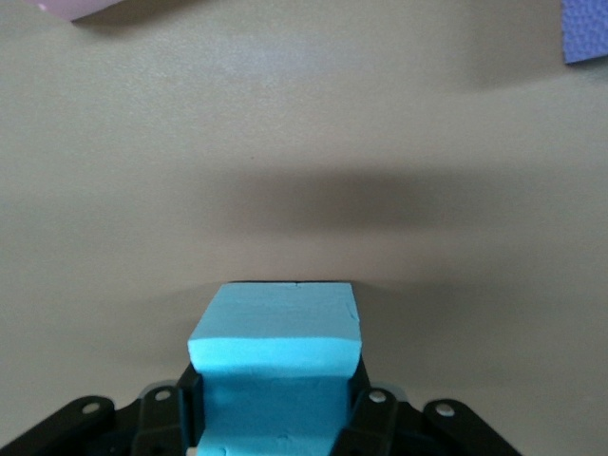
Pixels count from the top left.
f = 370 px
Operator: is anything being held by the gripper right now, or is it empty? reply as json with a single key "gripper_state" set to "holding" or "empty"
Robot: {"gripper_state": "holding"}
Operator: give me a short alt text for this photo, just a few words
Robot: robot gripper holding a light blue block
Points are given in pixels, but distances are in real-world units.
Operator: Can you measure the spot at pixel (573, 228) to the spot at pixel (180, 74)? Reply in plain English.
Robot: Straight-line distance, the spot at pixel (573, 228) to the spot at pixel (180, 74): 20.3 centimetres.
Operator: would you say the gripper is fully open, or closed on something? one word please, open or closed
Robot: closed
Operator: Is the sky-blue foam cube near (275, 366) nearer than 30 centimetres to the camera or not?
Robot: yep
